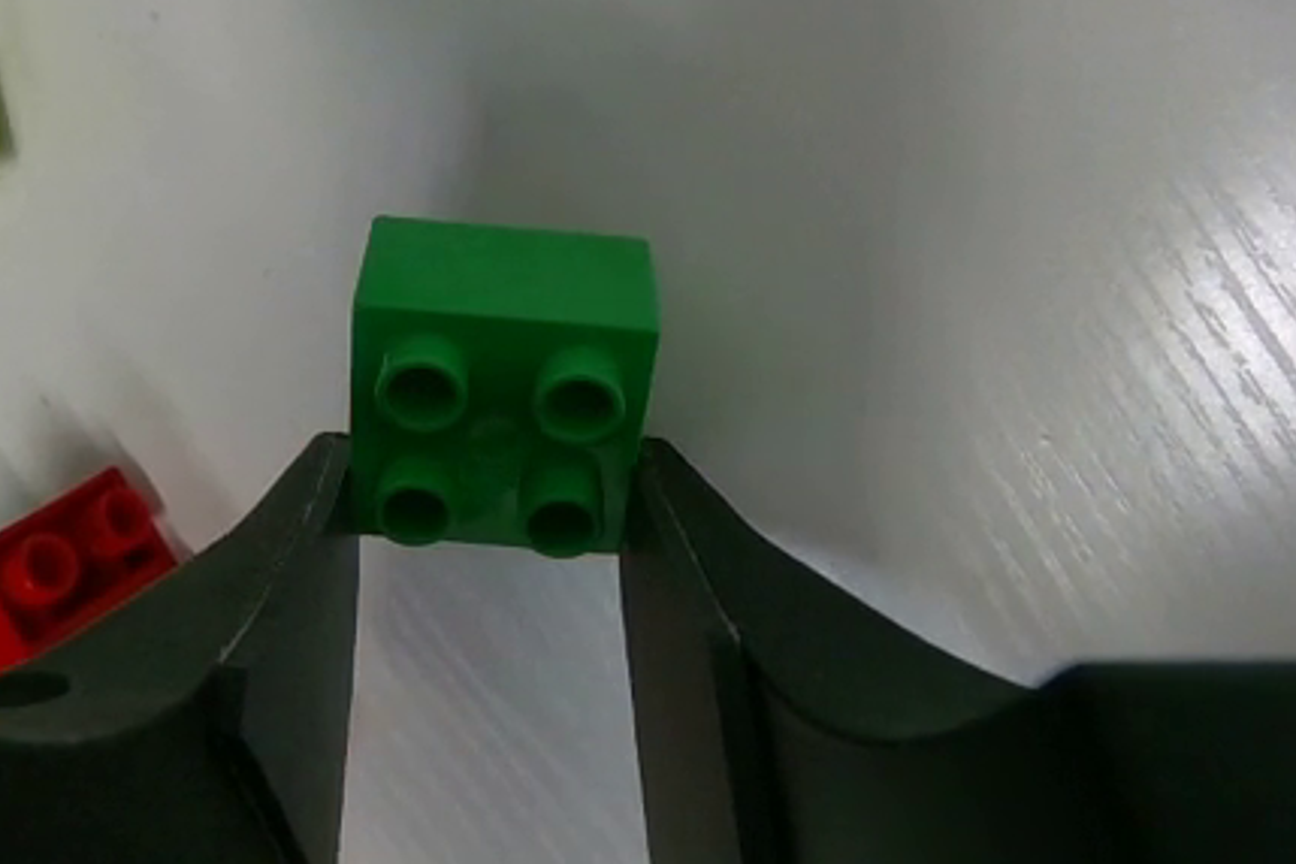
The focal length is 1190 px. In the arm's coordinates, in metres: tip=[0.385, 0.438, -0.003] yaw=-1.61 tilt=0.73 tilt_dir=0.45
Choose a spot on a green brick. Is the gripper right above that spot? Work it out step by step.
Green brick: at (502, 339)
Going straight down, the gripper lands at: (492, 459)
Offset right in the picture ≈ 0.009 m
Offset up in the picture ≈ 0.021 m
Picture right, in the arm's axes = (cos(yaw), sin(yaw)) = (cos(-1.61), sin(-1.61)) = (-0.039, -0.999)
Picture up, in the arm's axes = (-sin(yaw), cos(yaw)) = (0.999, -0.039)
Move = offset right * picture right + offset up * picture up = 0.009 * (-0.039, -0.999) + 0.021 * (0.999, -0.039) = (0.021, -0.010) m
Goal = tip + move = (0.385, 0.438) + (0.021, -0.010) = (0.406, 0.428) m
Length of the move = sqrt(0.021^2 + (-0.010)^2) = 0.023 m
Lined up (within 0.02 m)? 0.023 >= 0.02, so no
